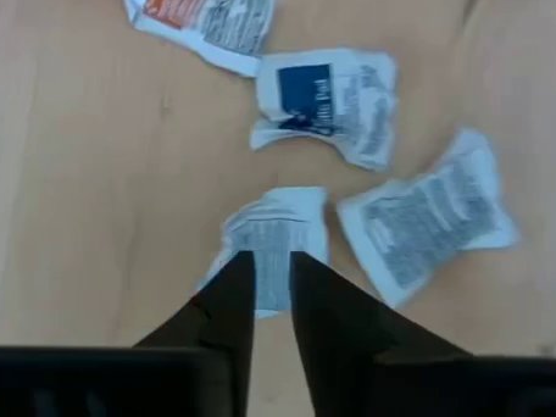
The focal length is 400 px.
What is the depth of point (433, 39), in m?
0.13
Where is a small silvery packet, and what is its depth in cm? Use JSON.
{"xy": [326, 88], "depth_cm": 13.3}
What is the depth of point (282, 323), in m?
0.14
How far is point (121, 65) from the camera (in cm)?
13.9
